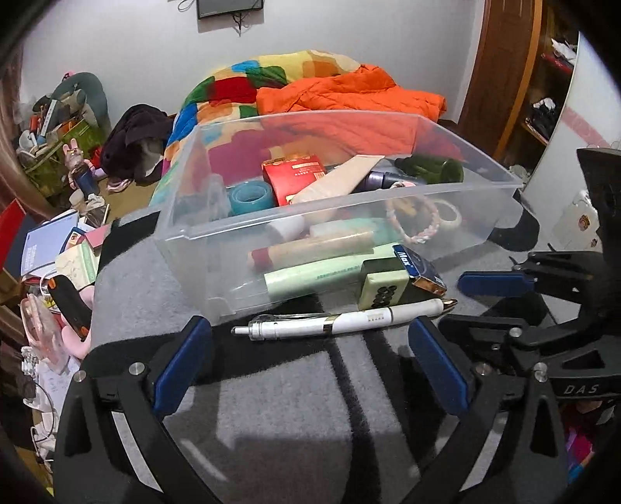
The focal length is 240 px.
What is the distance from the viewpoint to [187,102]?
59.0cm

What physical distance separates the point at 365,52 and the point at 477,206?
1.847m

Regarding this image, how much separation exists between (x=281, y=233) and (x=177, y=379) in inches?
2.93

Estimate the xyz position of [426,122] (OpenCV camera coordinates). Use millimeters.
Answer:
(137, -151, 229)

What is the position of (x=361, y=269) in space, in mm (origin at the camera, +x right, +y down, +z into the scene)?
(29, 11, 136)

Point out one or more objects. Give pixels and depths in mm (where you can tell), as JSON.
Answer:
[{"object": "pale green block", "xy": [382, 287], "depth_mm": 126}, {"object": "red box", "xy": [297, 176], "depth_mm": 206}, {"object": "teal tape ring", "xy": [248, 198]}, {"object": "white pen", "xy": [346, 320], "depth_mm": 130}, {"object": "bin", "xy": [217, 217]}, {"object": "dark blue carton", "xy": [419, 270], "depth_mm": 130}]

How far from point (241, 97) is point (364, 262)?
716 millimetres

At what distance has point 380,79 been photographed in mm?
548

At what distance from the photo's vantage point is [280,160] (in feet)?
0.722

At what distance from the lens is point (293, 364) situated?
0.122 metres

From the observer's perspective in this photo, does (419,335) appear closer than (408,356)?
Yes

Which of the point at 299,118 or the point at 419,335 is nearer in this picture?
the point at 419,335

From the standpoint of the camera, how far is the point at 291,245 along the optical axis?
112 millimetres

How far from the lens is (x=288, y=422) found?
0.325 feet

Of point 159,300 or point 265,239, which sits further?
point 159,300

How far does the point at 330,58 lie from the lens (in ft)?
2.221

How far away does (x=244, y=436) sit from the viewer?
9.2 centimetres

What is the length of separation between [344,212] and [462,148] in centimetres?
18.6
